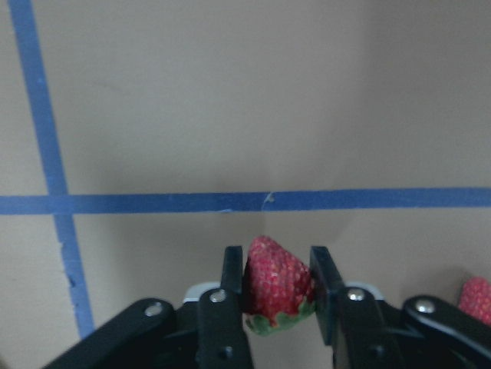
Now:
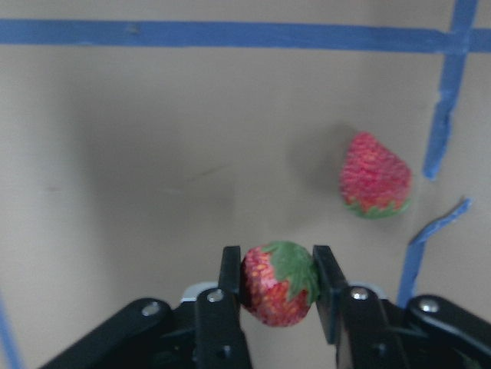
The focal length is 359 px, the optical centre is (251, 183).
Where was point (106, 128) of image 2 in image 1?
hidden
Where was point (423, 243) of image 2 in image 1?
out of view
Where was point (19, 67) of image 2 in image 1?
[168, 230]
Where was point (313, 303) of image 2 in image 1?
on the gripper
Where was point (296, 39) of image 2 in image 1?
[418, 201]
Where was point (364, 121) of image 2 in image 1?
[477, 264]
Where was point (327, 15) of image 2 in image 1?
[447, 181]
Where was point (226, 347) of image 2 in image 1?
on the gripper
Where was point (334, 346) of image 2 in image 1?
on the gripper
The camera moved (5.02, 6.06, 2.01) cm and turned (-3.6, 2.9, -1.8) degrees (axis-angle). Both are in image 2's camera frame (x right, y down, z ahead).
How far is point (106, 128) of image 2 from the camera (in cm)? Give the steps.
Match in image 1: hidden, so can't triangulate
Depth by eye ~ 16.5 cm
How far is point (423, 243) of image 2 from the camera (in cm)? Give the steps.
Match in image 1: out of view, so can't triangulate
Depth by eye ~ 19.0 cm
